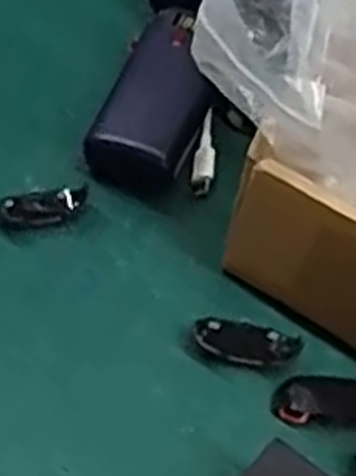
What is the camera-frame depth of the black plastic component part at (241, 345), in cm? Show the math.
Opposite edges: (192, 329), (300, 352)
Physical span parallel to the image plane ~ 4.4 cm
Apparent span = sqrt((300 - 192)**2 + (352 - 329)**2) = 110 px
Focal length ~ 920 px
Distance = focal length * physical span / apparent span = 920 * 4.4 / 110 = 36.8 cm
